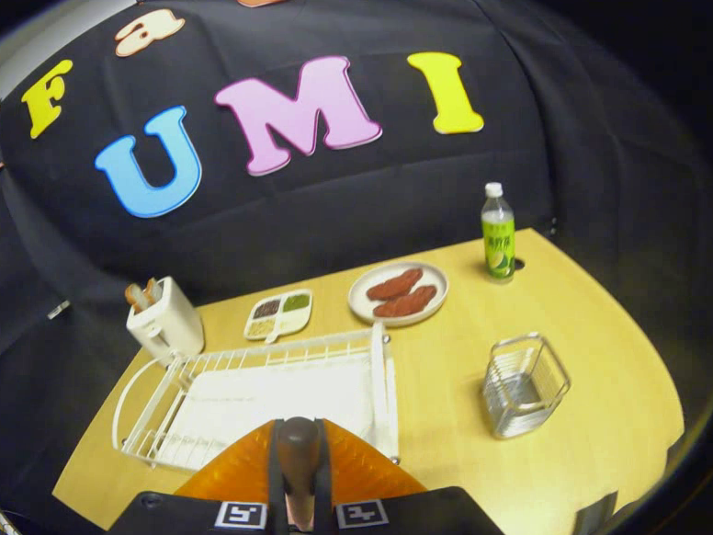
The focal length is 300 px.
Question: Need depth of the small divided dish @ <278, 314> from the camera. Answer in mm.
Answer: 642 millimeters

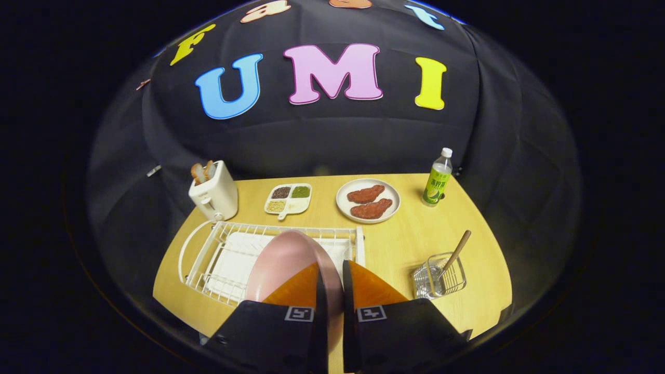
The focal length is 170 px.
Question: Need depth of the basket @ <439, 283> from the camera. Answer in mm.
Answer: 273 millimeters

